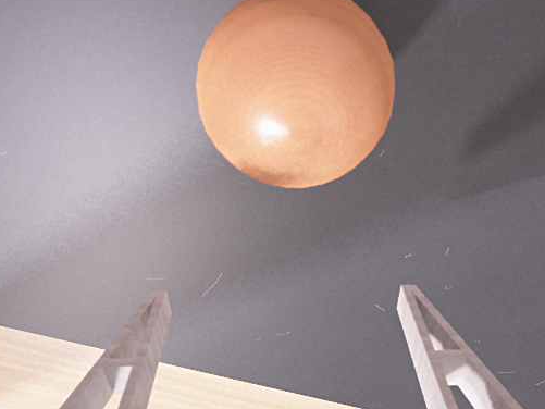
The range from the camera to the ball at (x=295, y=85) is 6.9cm.
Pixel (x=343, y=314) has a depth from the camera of 16.7cm.
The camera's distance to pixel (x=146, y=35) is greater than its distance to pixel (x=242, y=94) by 3.3cm.
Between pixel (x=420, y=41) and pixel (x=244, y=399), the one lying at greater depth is pixel (x=244, y=399).
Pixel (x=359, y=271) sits 15.2cm from the camera.
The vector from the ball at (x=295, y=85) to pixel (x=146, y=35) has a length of 5.6cm.
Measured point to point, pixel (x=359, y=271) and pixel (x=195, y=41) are 9.6cm apart.
